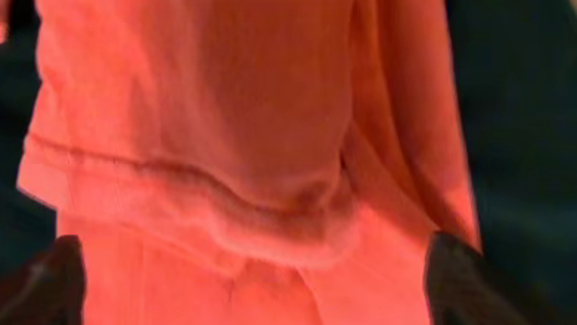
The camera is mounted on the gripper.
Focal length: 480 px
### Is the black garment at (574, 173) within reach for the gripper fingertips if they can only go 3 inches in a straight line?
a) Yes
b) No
b

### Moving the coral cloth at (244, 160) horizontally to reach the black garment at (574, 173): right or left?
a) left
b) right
b

